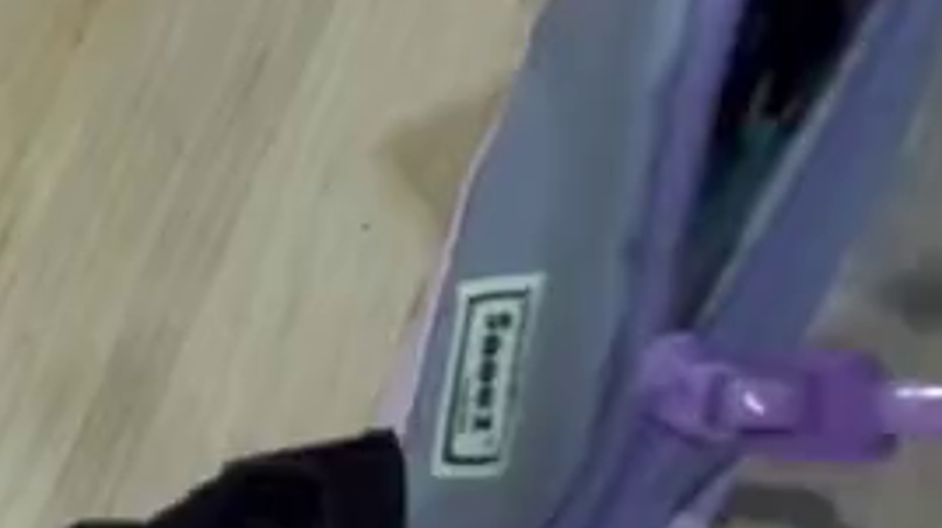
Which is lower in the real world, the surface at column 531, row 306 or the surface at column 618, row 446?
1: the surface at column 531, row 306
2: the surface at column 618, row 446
1
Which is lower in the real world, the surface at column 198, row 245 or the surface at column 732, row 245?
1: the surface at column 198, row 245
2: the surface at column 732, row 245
1
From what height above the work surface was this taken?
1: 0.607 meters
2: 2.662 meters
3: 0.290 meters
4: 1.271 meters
3
